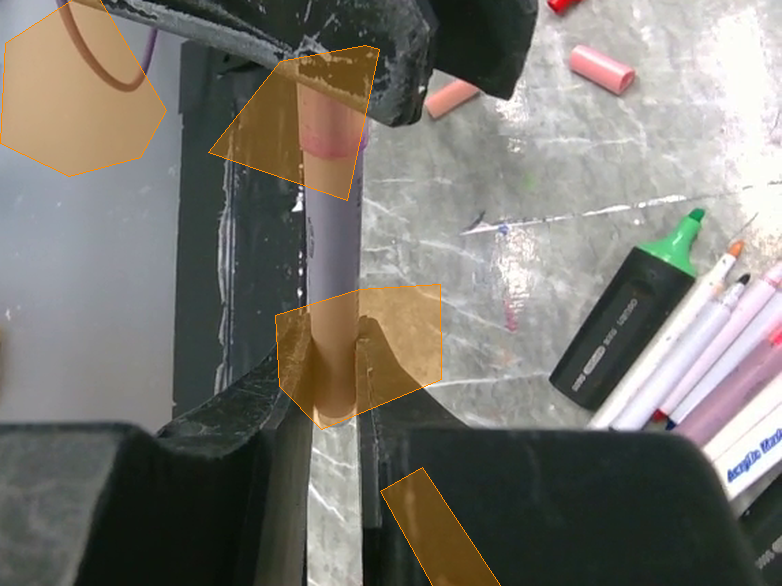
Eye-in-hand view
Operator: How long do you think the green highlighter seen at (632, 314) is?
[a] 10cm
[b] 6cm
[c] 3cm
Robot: a
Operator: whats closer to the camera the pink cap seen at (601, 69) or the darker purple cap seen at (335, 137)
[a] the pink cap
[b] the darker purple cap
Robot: b
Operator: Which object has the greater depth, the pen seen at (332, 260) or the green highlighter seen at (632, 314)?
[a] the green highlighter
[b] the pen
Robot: a
